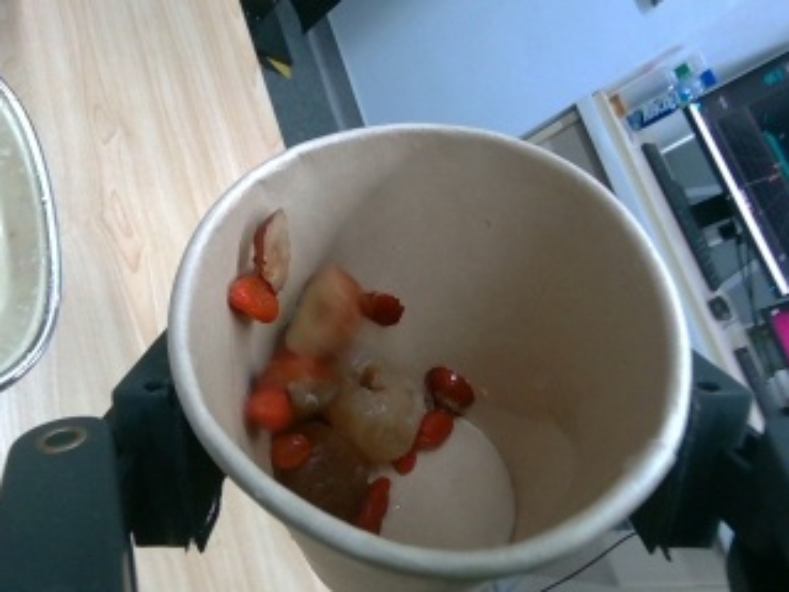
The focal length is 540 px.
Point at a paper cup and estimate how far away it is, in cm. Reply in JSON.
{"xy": [469, 228], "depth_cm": 11.1}
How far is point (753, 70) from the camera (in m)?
1.444
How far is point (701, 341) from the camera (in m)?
1.164
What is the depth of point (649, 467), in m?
0.062
